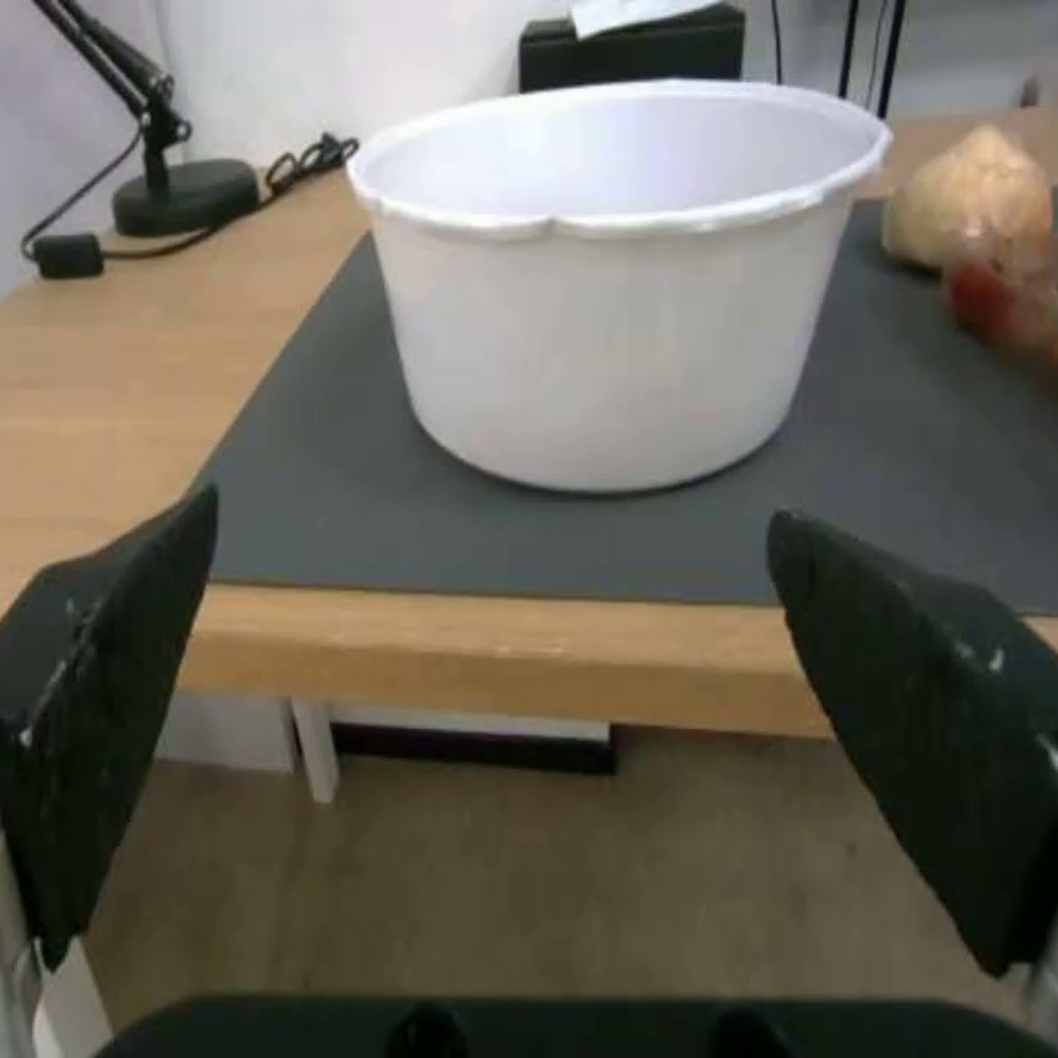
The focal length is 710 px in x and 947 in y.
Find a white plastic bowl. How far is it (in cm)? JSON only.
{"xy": [609, 254], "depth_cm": 23.0}
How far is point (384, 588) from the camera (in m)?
0.27
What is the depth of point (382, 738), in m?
1.23
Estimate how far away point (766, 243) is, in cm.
23.7
